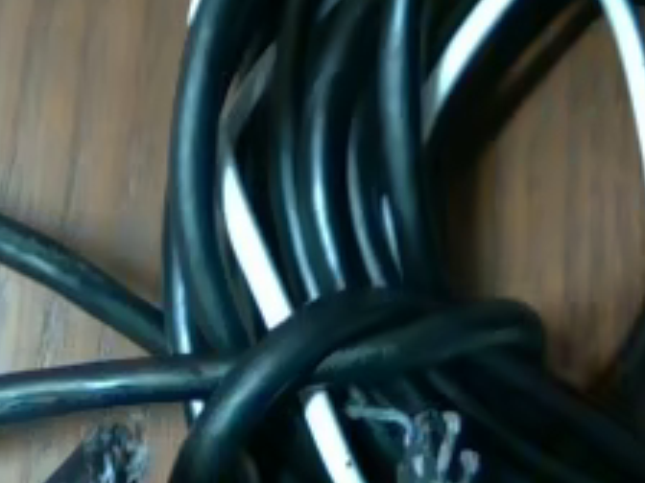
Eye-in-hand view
How far into the scene is point (298, 415), counting from the camera, in centimetres? Reply in plain English.
Answer: Point (298, 415) appears at a camera distance of 10.4 centimetres.
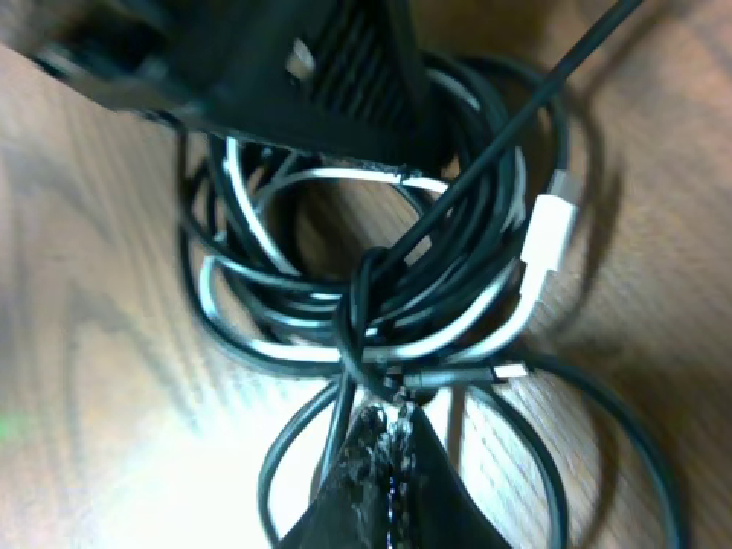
How far into the scene is point (461, 456), counting from the camera, in centimetres? Reply in plain English.
Answer: Point (461, 456) appears at a camera distance of 14.5 centimetres.
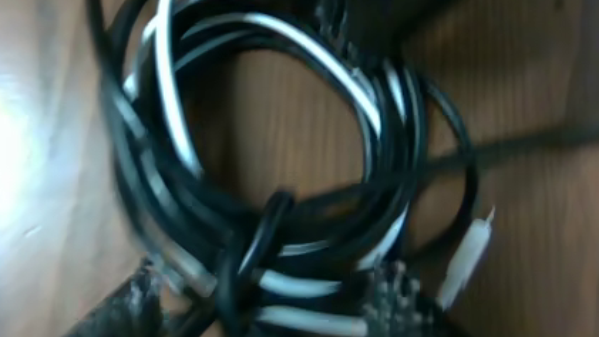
How far into the scene is point (477, 17), counting from the camera, in centimetres? Reply in plain English.
Answer: Point (477, 17) appears at a camera distance of 18.3 centimetres.
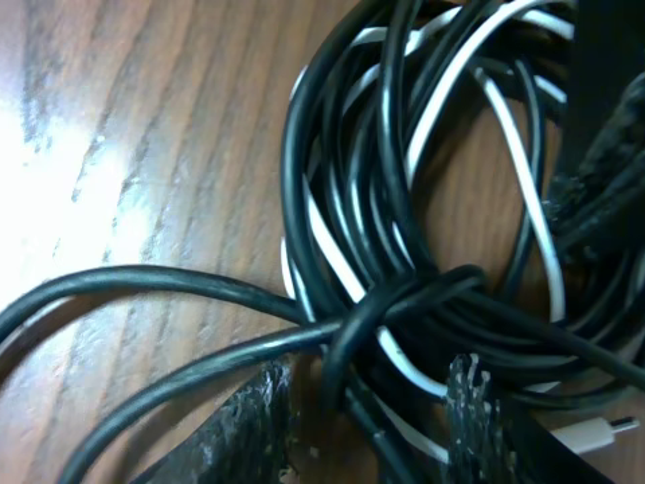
How far into the scene is point (92, 260), counting from the camera, in centimetres? Reply in plain English.
Answer: Point (92, 260) appears at a camera distance of 10.4 centimetres.
